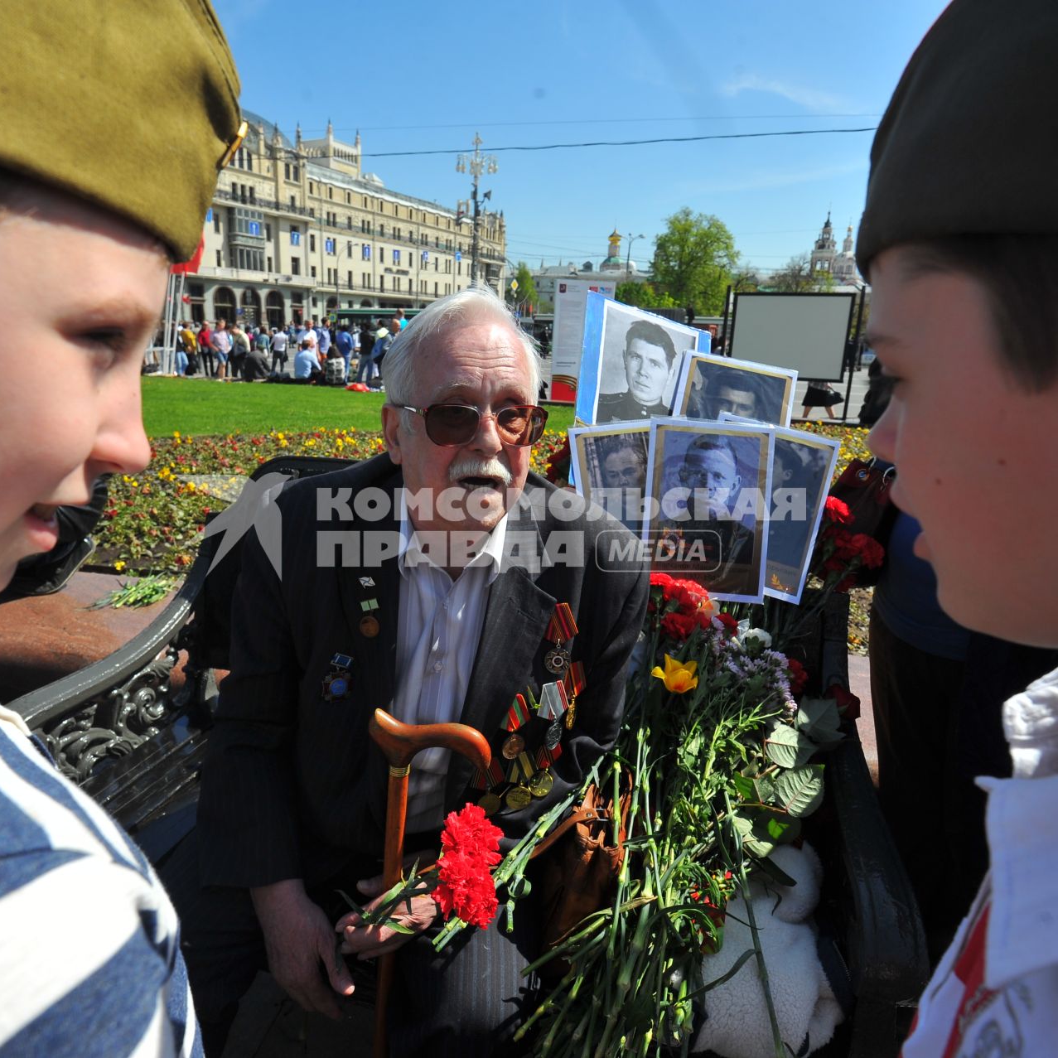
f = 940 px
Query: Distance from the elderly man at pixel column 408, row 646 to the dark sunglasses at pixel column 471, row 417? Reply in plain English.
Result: Straight-line distance, the dark sunglasses at pixel column 471, row 417 to the elderly man at pixel column 408, row 646: 0.23 meters.
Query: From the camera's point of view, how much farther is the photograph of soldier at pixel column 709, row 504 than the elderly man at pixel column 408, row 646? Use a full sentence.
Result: Depth-wise, the photograph of soldier at pixel column 709, row 504 exceeds the elderly man at pixel column 408, row 646 by 0.18 meters.
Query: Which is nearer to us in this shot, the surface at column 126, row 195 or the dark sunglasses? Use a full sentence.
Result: Between the surface at column 126, row 195 and the dark sunglasses, the one closer to the camera is the surface at column 126, row 195.
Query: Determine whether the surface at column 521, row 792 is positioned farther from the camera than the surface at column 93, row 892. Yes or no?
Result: yes
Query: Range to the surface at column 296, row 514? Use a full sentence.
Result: Along the camera's viewing axis, the surface at column 296, row 514 is 0.93 meters out.
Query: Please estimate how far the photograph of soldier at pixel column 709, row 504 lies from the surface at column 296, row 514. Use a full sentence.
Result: distance from the photograph of soldier at pixel column 709, row 504 to the surface at column 296, row 514 is roughly 0.47 meters
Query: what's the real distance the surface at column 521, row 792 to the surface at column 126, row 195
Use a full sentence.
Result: Taking depth into account, the surface at column 521, row 792 and the surface at column 126, row 195 are 0.63 meters apart.
